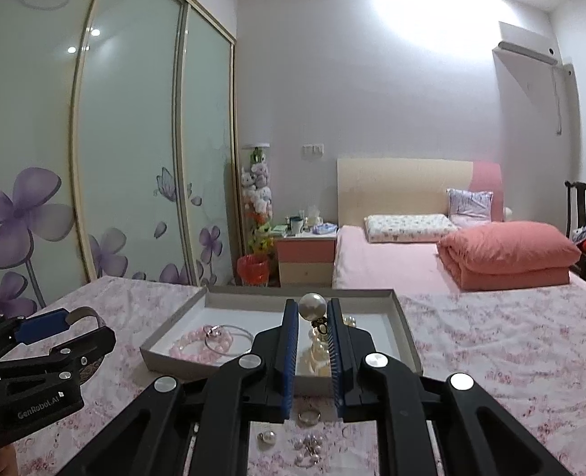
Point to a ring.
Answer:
(309, 416)

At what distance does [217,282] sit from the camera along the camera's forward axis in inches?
81.26

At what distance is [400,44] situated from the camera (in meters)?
1.866

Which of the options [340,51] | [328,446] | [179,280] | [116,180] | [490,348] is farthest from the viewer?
[340,51]

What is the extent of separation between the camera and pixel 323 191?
7.543 ft

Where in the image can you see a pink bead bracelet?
[191, 341]

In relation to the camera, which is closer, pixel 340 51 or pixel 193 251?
pixel 193 251

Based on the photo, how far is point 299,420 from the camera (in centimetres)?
22.6

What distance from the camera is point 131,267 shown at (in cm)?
119.2

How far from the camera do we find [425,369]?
0.275 meters

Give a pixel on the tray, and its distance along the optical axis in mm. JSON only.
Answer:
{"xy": [407, 341], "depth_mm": 302}

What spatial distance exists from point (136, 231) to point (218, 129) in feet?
3.777

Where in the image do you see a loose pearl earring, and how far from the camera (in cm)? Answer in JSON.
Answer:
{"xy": [267, 437], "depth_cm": 20.0}

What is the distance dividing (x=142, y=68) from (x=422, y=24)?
7.595 ft

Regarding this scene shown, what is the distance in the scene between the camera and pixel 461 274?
1.113m

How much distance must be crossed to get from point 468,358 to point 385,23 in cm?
266.5

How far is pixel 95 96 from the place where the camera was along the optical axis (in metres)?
0.848

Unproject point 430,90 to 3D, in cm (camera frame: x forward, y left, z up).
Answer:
(191.9, -115.1, 126.7)

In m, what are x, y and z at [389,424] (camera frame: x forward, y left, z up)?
(0.049, -0.021, -0.042)

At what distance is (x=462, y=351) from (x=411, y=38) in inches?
102.01

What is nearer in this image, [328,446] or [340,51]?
[328,446]
